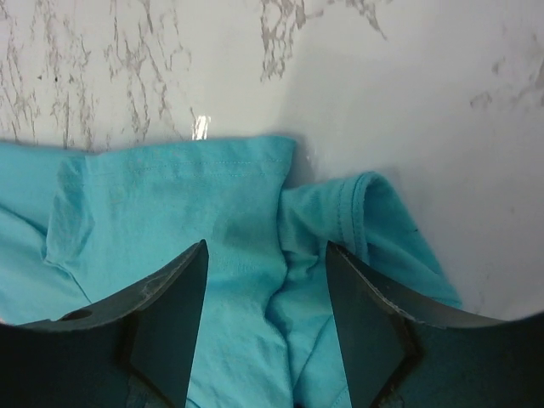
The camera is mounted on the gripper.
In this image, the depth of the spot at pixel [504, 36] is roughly 11.2 centimetres.
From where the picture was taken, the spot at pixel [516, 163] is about 11.6 centimetres away.
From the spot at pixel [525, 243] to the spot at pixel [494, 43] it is 7.1 centimetres.
